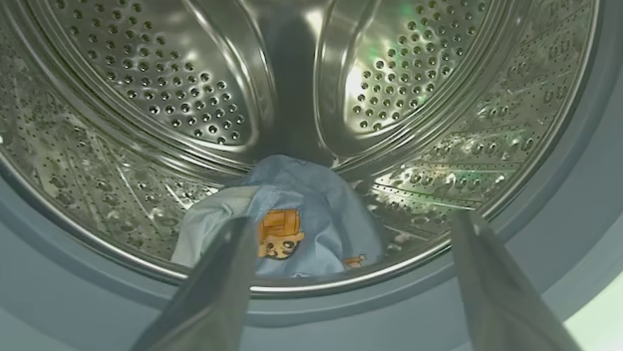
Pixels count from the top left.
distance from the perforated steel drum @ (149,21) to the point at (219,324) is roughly 18.1 in
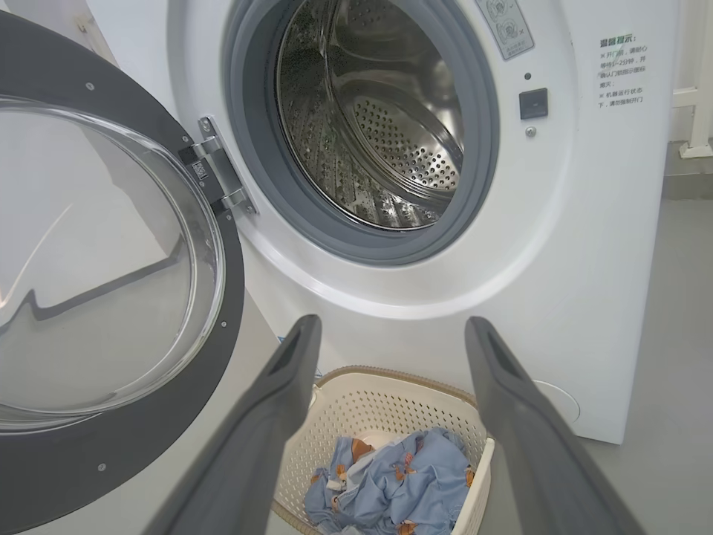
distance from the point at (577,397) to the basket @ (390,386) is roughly 10.2 in
